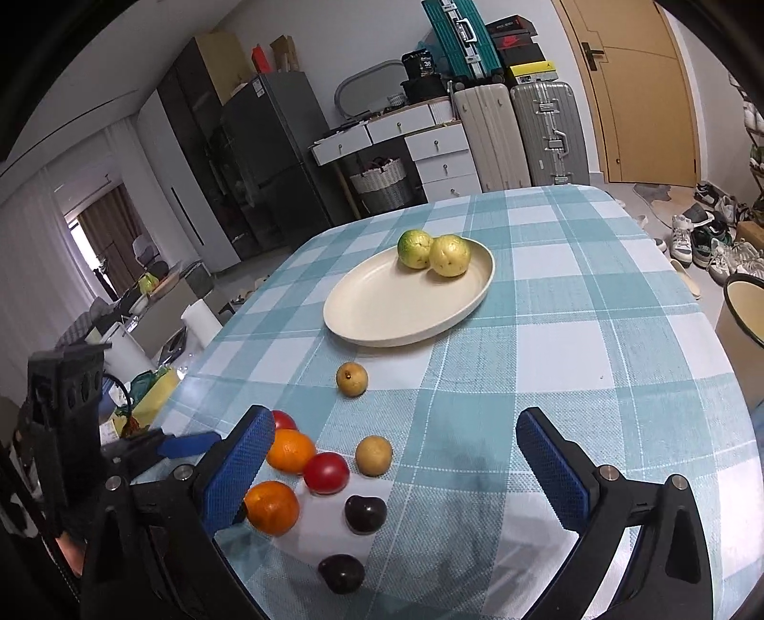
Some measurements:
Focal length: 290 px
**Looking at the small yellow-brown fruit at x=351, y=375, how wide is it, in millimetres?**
about 27 mm

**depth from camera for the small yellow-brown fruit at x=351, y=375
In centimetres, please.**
about 24.5 cm

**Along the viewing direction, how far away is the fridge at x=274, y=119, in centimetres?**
about 152.0 cm

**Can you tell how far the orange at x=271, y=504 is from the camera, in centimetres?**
about 16.2 cm

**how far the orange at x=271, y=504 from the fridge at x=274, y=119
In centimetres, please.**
about 222.4 cm

